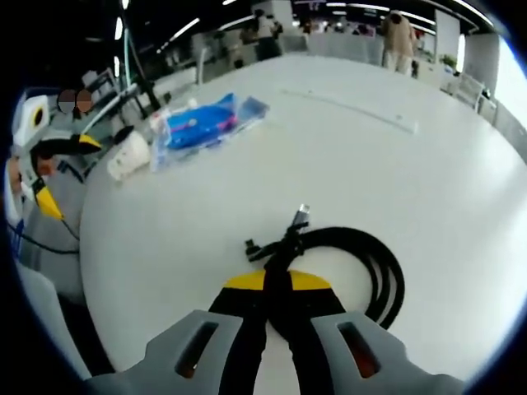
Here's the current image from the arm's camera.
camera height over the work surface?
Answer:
14.0 centimeters.
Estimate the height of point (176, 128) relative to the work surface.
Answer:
3.1 centimeters.
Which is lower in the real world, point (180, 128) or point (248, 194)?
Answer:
Point (248, 194).
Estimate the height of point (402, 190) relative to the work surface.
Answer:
0.0 centimeters.
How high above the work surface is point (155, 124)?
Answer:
4.1 centimeters.
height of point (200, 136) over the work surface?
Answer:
1.5 centimeters.
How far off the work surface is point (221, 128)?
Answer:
1.7 centimeters.
